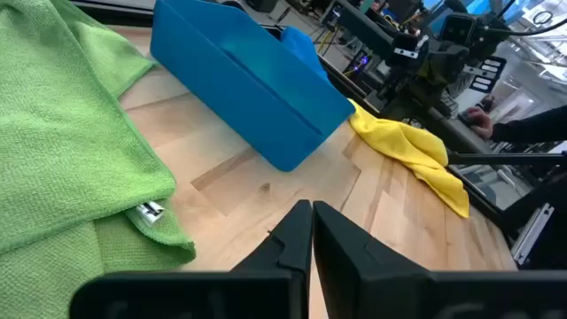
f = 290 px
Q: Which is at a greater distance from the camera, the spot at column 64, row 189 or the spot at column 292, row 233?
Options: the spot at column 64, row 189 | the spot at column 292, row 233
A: the spot at column 64, row 189
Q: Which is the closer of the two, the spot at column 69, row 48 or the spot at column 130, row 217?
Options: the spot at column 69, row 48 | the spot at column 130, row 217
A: the spot at column 130, row 217
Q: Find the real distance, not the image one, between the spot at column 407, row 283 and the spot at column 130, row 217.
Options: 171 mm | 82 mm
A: 171 mm
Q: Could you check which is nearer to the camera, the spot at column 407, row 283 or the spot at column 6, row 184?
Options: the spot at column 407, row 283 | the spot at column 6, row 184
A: the spot at column 407, row 283
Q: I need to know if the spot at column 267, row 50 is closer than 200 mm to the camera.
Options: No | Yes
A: No
